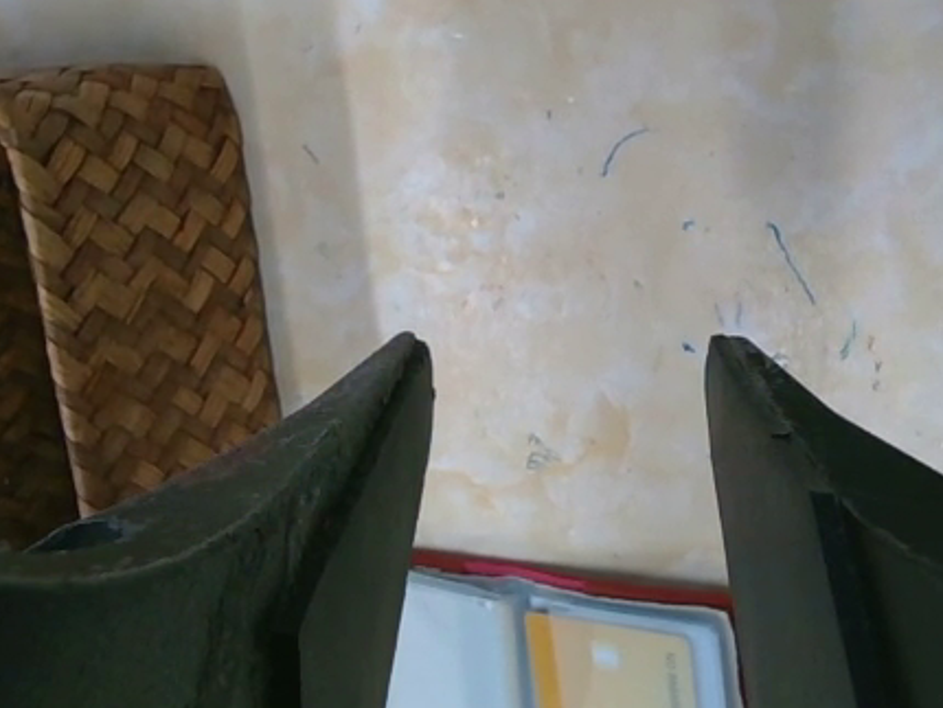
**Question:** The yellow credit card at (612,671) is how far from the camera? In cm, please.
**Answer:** 28.8

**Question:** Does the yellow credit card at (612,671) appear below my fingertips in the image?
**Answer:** yes

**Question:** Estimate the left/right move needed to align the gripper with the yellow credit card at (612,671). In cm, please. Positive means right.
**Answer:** 0.9

